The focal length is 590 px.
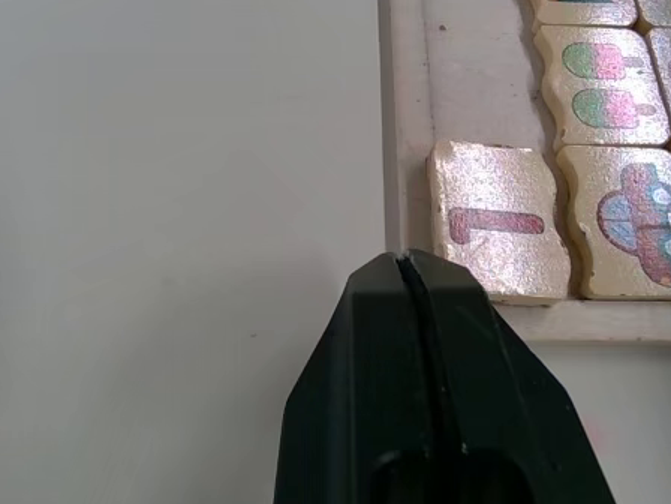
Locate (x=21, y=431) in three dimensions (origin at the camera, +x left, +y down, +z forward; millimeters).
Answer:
(58, 33, 112)

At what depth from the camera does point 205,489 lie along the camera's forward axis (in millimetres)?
110

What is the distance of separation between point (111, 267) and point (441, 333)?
7.8 centimetres

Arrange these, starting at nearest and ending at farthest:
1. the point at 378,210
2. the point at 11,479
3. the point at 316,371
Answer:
the point at 316,371, the point at 11,479, the point at 378,210

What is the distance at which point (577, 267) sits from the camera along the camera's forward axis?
0.415ft

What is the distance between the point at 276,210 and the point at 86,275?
0.136 ft

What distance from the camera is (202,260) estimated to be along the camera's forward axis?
0.410ft

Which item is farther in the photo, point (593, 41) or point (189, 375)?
point (593, 41)

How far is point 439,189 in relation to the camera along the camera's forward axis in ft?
0.42

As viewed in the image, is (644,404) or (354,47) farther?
(354,47)

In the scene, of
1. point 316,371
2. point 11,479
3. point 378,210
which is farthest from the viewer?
point 378,210

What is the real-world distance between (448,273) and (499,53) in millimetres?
83

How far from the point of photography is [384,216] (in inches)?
5.13

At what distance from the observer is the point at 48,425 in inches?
4.42

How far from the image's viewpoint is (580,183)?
12.9 centimetres

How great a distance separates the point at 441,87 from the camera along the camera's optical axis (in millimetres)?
142

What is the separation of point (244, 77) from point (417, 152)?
46mm

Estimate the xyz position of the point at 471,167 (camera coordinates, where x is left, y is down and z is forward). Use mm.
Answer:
(-30, -19, 130)

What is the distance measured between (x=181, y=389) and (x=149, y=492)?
0.73 inches

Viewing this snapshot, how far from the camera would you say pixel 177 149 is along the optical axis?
0.13m

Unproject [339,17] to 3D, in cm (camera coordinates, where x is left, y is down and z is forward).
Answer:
(-0.1, -6.1, 15.0)

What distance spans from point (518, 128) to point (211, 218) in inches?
2.92

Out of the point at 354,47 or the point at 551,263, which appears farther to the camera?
the point at 354,47
